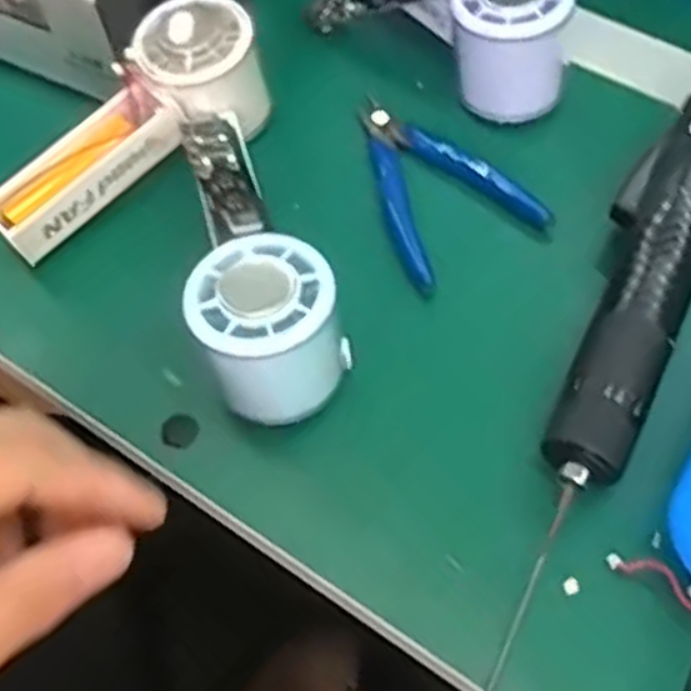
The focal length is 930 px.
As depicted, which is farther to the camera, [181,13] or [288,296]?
[181,13]

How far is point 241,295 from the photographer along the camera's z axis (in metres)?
0.361

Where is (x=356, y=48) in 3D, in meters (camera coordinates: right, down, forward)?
(0.007, -0.164, 0.508)

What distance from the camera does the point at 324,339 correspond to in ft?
1.270

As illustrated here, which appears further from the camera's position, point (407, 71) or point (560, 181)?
point (407, 71)

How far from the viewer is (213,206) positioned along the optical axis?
15.95 inches

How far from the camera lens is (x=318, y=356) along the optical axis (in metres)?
0.387

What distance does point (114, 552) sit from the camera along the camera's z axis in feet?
0.982

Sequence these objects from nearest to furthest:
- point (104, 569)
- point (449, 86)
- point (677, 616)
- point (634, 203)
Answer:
point (104, 569)
point (677, 616)
point (634, 203)
point (449, 86)

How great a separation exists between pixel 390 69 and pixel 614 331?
0.210 meters

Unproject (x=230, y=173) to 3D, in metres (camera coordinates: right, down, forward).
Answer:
(-0.051, -0.077, 0.415)

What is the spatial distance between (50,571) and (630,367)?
0.223 m

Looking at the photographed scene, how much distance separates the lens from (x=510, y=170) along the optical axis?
1.515 feet

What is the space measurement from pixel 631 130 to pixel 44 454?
30.7 cm

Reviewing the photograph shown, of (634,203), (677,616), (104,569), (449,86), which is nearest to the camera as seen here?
(104,569)

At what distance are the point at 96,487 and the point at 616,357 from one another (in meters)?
0.201

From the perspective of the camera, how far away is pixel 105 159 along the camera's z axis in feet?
1.412

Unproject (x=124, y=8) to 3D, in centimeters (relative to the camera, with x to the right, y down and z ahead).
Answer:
(-10.5, -16.1, 44.3)

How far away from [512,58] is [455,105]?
0.038m

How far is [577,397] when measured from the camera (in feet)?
1.187

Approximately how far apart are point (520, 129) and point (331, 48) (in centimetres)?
11.8

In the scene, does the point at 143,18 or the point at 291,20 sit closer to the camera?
the point at 143,18

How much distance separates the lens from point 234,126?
440mm
